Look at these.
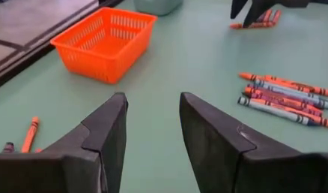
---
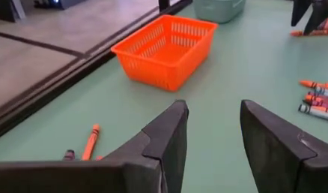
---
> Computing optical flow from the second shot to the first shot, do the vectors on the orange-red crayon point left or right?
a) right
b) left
b
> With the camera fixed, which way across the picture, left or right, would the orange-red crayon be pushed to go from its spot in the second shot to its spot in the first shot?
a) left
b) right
a
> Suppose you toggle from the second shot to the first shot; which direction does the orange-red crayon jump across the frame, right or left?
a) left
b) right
a
